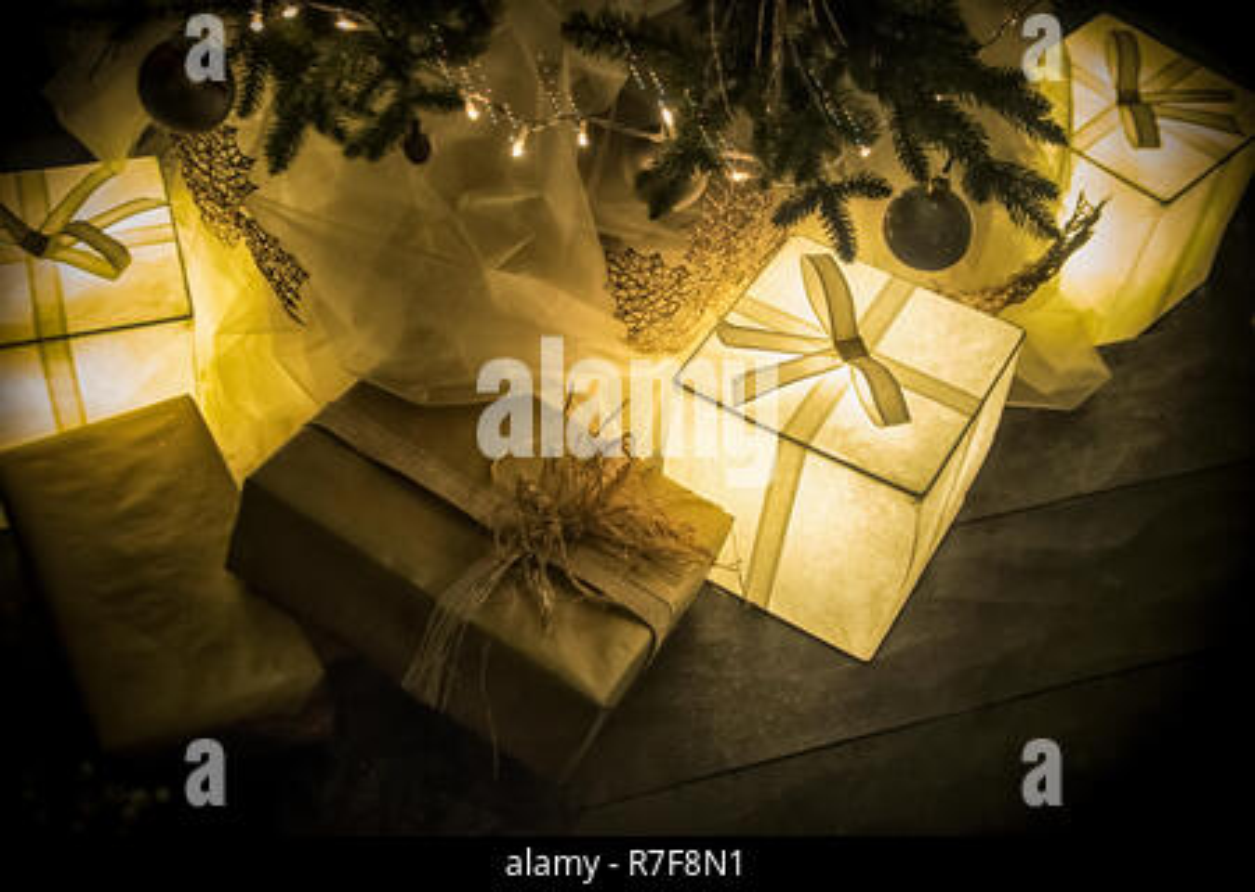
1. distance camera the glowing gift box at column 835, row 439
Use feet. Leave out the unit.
4.2
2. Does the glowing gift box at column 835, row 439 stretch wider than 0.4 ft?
yes
